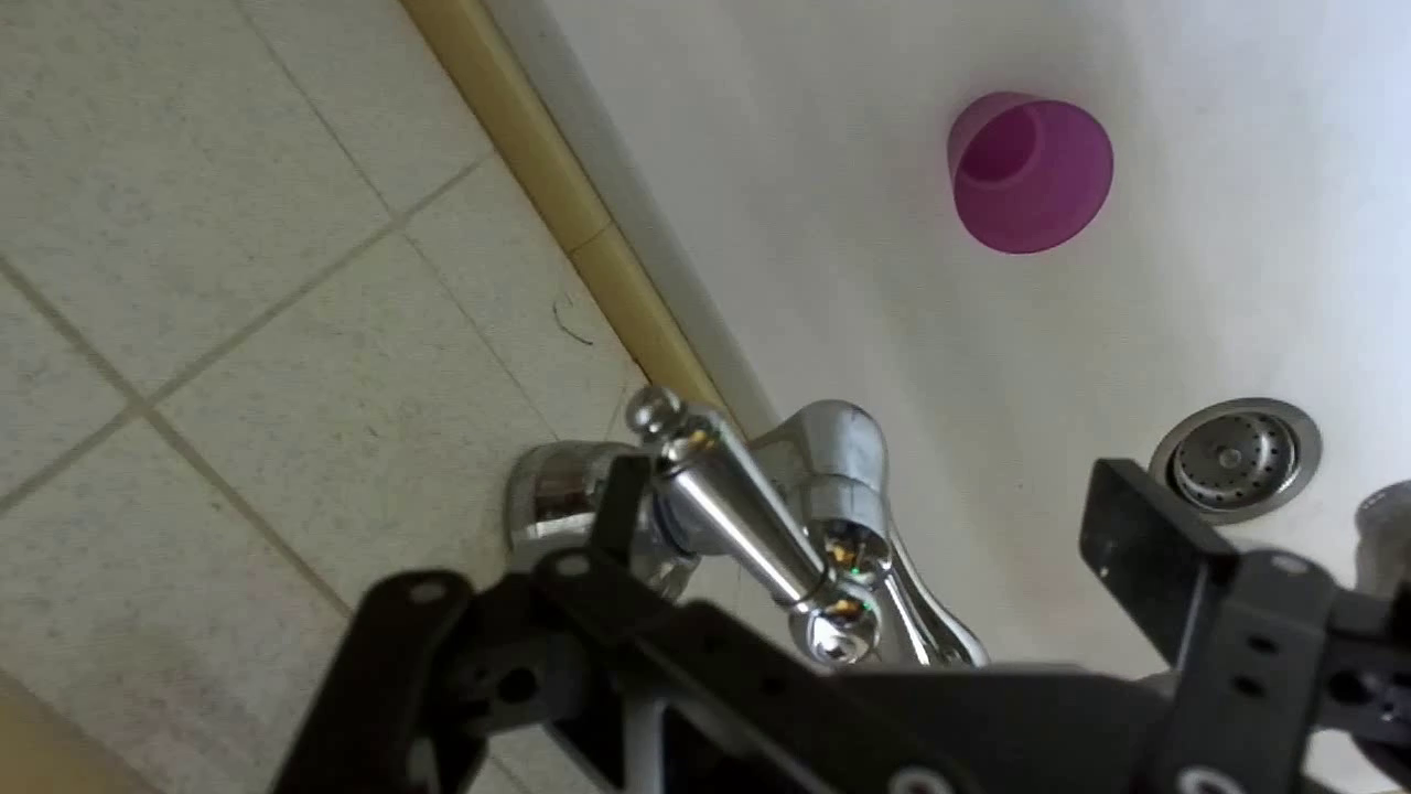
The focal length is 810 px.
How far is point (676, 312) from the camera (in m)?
0.383
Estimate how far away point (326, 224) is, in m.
0.223
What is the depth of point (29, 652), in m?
0.127
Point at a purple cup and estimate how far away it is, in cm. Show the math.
Position in the image: (1026, 147)
Edges: (949, 172), (1112, 172)
Apparent size = 1112 − 949 = 163 px
Real size ≈ 7.9 cm
Depth = focal length × real size ÷ apparent size = 810 × 7.9 ÷ 163 = 39.3 cm
